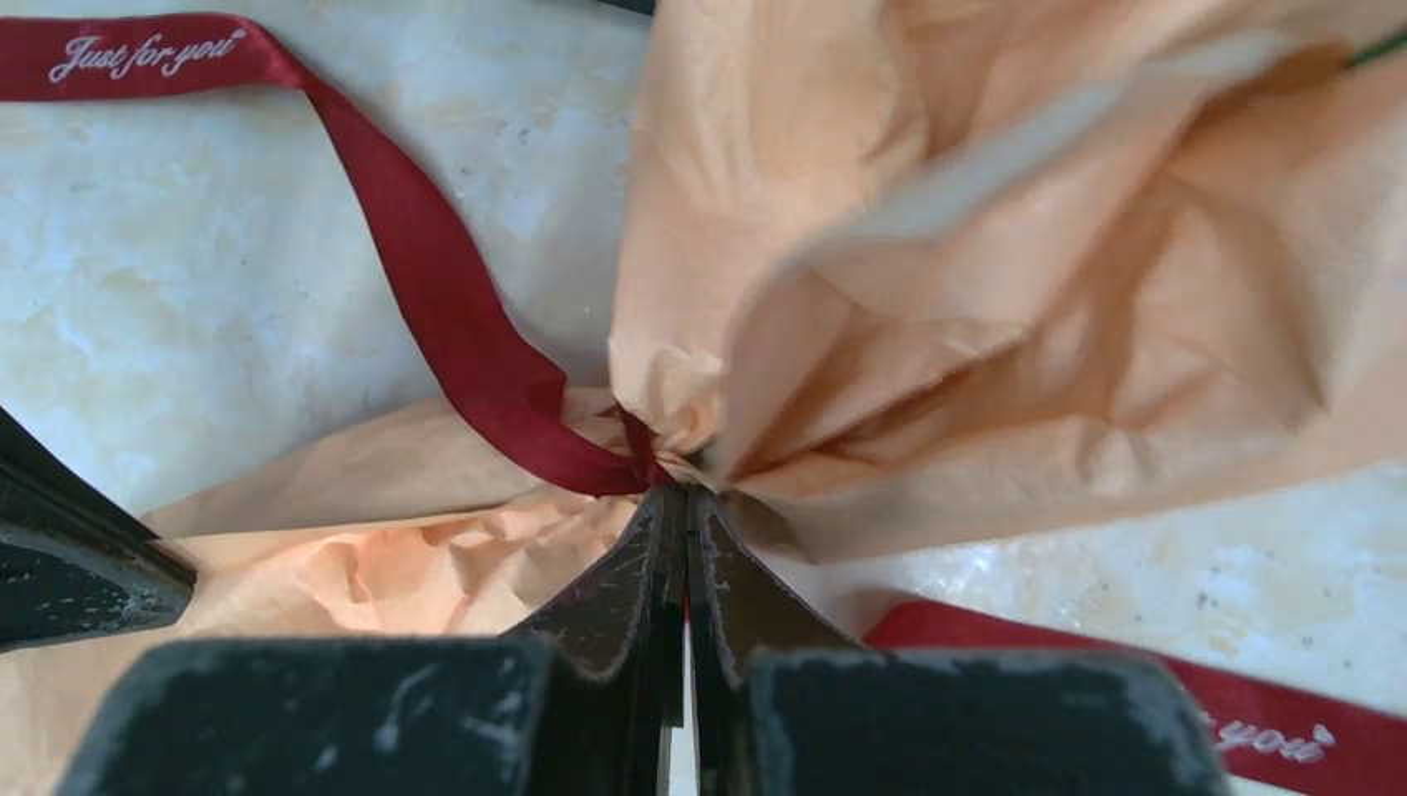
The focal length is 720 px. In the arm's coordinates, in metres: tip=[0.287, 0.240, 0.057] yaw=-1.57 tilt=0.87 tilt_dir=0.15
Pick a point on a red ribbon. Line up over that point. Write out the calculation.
Red ribbon: pixel (178, 53)
Where the gripper would land: (714, 478)
Gap right in the image: about -0.157 m
Gap up in the image: about 0.120 m
Image right, in the arm's axes = (cos(yaw), sin(yaw)) = (cos(-1.57), sin(-1.57)) = (0.001, -1.000)
Image up, in the arm's axes = (-sin(yaw), cos(yaw)) = (1.000, 0.001)
Move = gap right * image right + gap up * image up = -0.157 * (0.001, -1.000) + 0.120 * (1.000, 0.001) = (0.120, 0.157) m
Goal = tip + move = (0.287, 0.240) + (0.120, 0.157) = (0.407, 0.397) m
Length of the move = sqrt(0.120^2 + 0.157^2) = 0.198 m
Already lined up (within 0.02 m)? 0.198 >= 0.02, so no
